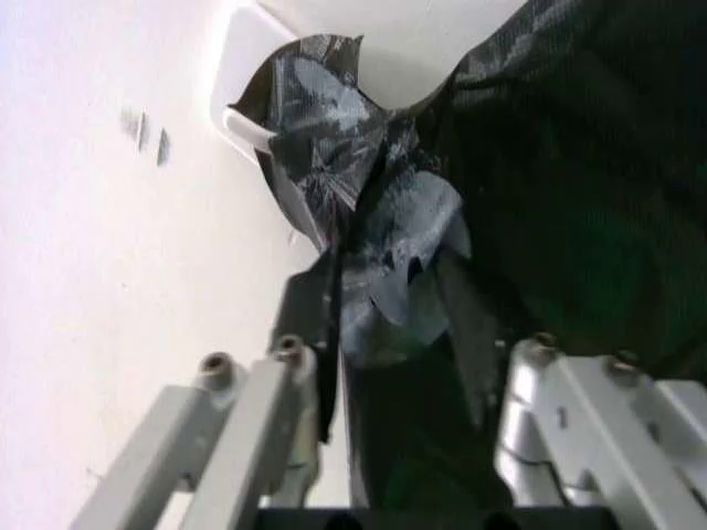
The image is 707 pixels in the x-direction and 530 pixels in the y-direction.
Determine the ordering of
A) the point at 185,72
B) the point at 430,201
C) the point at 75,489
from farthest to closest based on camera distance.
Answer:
the point at 75,489, the point at 185,72, the point at 430,201

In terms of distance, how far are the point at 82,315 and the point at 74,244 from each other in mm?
47

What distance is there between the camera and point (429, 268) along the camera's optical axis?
0.135m

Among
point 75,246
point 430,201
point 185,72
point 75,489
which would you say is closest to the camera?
point 430,201

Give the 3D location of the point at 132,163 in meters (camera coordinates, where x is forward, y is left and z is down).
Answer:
(0.210, 0.127, -0.045)

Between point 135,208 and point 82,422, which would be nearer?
point 135,208

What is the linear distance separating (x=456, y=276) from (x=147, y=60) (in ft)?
0.577

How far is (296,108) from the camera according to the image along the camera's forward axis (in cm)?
14.0

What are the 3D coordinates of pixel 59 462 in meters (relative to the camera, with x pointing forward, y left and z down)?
(0.349, 0.283, 0.143)

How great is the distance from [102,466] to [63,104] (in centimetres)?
25.6

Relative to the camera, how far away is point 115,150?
0.210 m

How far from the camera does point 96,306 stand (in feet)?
0.854

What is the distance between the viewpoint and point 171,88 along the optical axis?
188 mm

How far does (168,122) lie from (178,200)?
0.034m

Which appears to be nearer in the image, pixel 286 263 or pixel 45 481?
pixel 286 263

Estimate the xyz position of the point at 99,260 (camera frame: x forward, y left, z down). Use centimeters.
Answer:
(24.3, 16.9, -0.4)

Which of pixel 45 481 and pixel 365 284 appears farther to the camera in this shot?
pixel 45 481

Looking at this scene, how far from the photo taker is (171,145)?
0.200 m

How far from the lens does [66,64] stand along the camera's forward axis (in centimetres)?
19.7

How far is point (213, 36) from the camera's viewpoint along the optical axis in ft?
0.570

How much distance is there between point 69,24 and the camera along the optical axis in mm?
189

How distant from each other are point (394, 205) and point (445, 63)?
57mm

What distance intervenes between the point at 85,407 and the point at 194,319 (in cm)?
15.4
